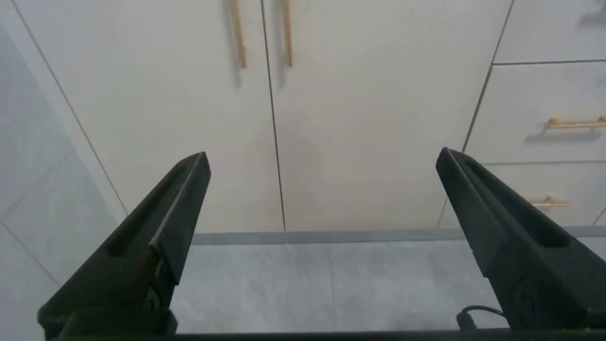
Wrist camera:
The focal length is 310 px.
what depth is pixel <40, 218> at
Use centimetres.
Roughly 56.8 cm.
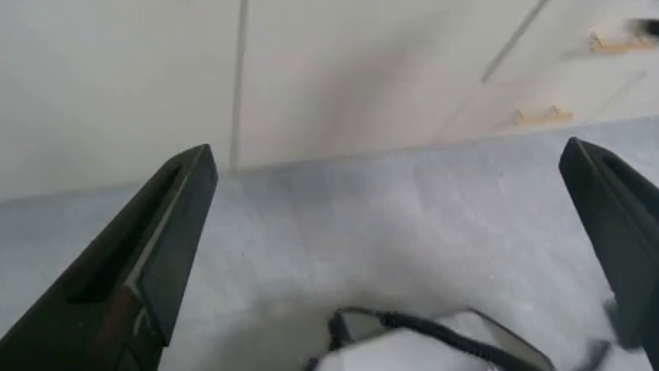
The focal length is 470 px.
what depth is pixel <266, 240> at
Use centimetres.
Roughly 88.5 cm.
